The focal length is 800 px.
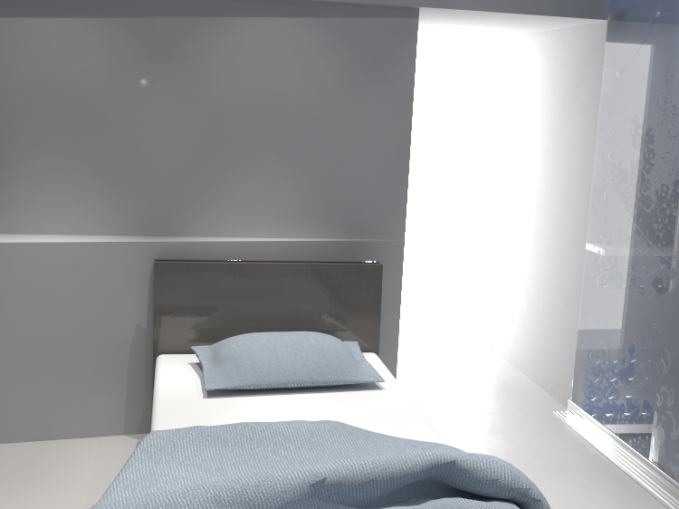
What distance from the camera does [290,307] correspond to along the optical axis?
3.64 metres

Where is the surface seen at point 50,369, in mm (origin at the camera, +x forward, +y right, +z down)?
(3514, -1275, 509)

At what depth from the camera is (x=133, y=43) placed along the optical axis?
11.5ft

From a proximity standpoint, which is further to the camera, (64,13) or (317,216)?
(317,216)

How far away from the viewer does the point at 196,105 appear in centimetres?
361

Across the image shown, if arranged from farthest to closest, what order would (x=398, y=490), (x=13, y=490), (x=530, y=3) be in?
(x=530, y=3)
(x=13, y=490)
(x=398, y=490)

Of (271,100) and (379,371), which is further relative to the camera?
(271,100)

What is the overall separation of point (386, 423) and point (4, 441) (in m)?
1.77

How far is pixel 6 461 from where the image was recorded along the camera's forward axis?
3.35m

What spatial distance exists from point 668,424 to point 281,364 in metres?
1.65

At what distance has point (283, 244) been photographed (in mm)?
3737

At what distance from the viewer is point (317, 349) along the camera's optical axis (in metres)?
3.26

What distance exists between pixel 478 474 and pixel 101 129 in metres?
2.27

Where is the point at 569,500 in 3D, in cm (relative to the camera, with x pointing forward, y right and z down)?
(332, 93, 99)

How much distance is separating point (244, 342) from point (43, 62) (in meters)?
1.52

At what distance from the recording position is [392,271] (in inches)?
155

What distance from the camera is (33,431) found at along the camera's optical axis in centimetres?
354

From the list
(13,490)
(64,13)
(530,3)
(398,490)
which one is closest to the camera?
(398,490)

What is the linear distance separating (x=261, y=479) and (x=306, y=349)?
115 centimetres

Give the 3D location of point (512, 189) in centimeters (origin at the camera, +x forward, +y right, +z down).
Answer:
(502, 107, -40)

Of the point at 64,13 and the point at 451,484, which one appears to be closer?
the point at 451,484

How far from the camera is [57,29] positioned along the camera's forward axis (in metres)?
3.43

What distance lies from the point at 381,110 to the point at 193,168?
92 cm
